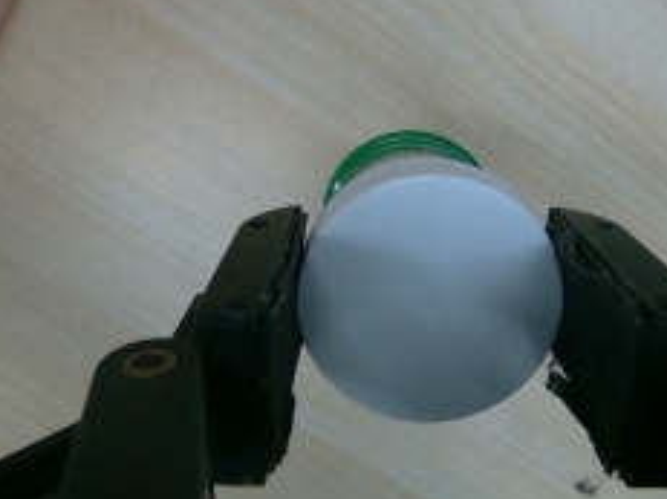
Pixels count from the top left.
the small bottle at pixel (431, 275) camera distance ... 8.7 cm
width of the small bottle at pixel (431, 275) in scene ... 3.7 cm
